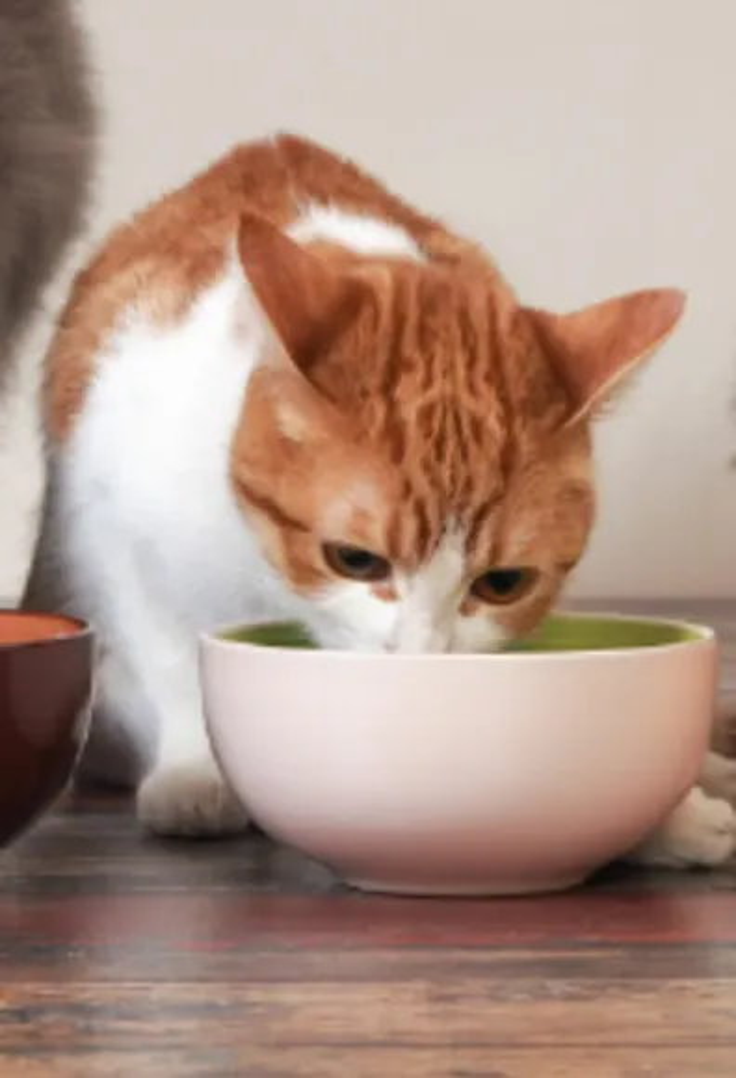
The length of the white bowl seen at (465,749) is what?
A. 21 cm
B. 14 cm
B
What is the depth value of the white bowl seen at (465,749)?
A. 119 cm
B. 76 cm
B
